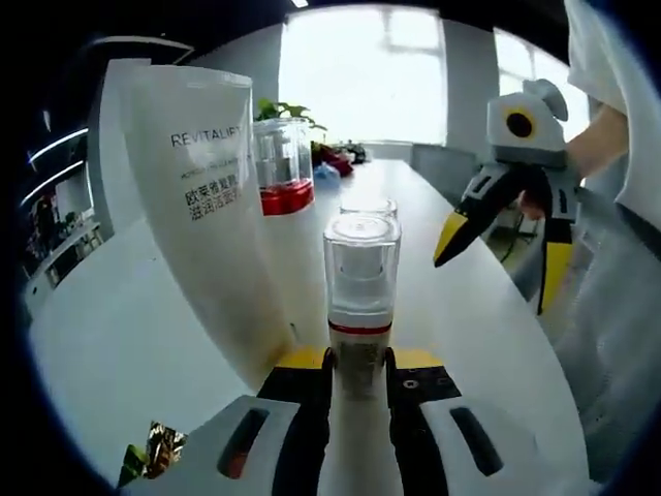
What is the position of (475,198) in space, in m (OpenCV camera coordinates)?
(0.108, -0.049, 0.166)

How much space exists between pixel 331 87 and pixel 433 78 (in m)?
1.04

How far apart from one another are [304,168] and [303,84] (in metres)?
2.36

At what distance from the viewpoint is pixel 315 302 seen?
14.2 cm

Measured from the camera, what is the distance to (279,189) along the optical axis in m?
0.10

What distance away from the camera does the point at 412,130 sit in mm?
1878

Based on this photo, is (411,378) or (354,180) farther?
(354,180)

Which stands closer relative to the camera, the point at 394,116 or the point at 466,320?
the point at 466,320

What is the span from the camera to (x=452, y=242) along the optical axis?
0.16m

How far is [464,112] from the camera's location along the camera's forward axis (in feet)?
5.31

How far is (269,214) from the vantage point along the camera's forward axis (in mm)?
101

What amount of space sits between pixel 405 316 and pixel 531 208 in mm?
176

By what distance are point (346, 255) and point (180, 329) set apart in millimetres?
221

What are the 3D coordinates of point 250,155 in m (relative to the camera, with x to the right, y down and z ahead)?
(-0.040, -0.039, 0.073)

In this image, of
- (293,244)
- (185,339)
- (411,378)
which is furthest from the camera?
(185,339)

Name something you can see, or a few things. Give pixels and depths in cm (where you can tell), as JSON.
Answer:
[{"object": "potted plant", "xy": [269, 110], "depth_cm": 70.2}, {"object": "red band", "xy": [287, 197]}, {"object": "clear cap", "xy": [362, 279]}, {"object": "tall white tube", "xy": [212, 207], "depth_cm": 5.5}]

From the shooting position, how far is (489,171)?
0.568 feet

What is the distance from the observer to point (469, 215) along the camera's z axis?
0.16 meters
